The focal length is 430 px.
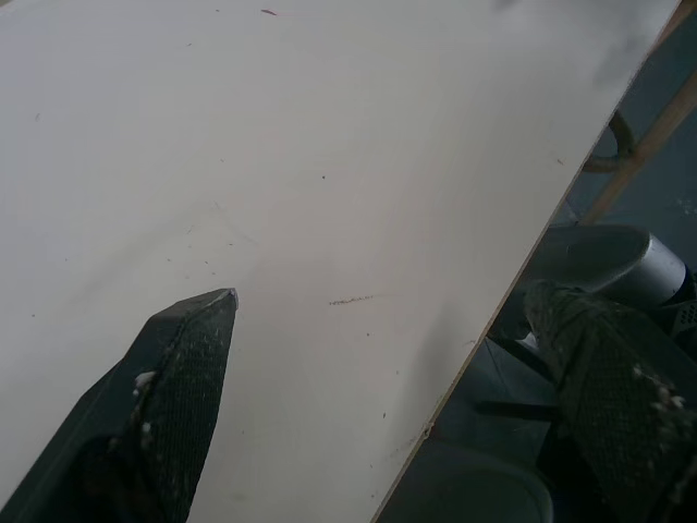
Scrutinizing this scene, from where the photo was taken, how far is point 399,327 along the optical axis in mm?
144

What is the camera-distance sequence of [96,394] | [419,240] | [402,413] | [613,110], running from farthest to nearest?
[613,110] → [419,240] → [402,413] → [96,394]

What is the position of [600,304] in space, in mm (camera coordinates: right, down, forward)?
(48, 8, 80)

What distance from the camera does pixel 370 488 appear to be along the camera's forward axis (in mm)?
118

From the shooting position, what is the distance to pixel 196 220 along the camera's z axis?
0.145 metres

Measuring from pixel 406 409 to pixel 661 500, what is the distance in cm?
7.6

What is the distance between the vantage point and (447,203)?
17.3cm

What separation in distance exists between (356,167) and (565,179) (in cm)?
10.1

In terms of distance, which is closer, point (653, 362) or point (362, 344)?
point (653, 362)

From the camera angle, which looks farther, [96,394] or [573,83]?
[573,83]

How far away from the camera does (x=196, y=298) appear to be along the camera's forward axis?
0.317ft

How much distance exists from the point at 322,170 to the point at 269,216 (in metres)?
0.030

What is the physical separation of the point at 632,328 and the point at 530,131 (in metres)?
0.158

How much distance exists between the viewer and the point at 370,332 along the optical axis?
0.140 metres

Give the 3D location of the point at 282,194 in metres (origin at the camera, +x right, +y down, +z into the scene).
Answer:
(-0.024, -0.026, 0.157)

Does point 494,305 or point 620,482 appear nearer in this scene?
point 620,482

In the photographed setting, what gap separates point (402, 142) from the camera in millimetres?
182

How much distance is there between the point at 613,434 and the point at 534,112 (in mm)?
183

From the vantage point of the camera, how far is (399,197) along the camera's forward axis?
6.64 inches

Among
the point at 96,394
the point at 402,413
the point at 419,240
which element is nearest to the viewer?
the point at 96,394

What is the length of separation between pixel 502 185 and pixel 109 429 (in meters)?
0.172

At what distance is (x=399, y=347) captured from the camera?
14.0cm

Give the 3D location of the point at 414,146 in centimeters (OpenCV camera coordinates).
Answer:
(2.8, -5.0, 18.2)
